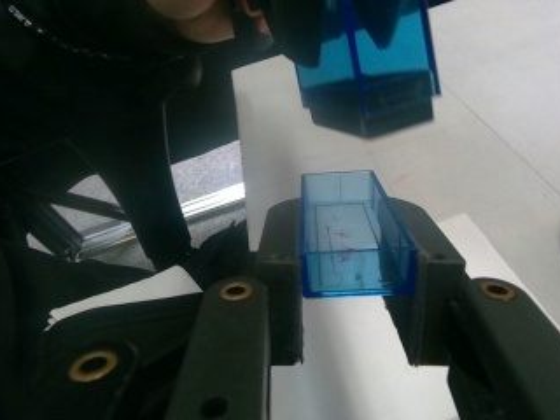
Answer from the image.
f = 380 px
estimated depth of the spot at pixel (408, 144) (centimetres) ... 29
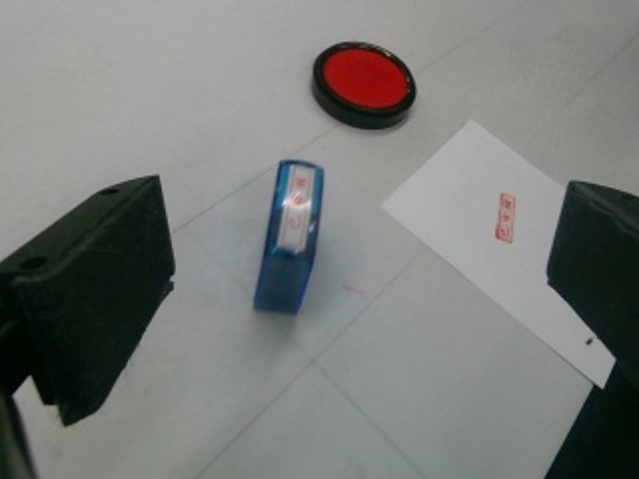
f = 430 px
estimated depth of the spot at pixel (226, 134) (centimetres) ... 25
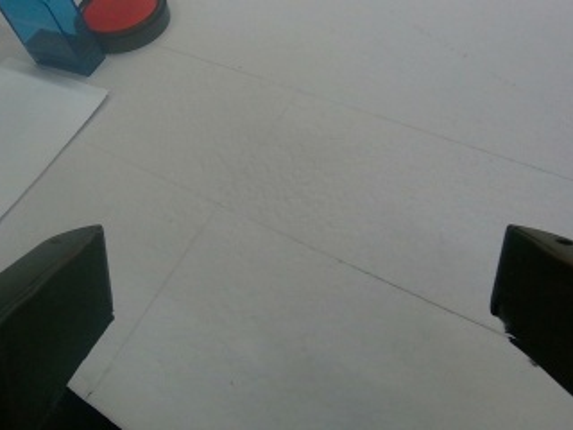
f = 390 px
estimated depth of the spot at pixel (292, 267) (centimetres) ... 18
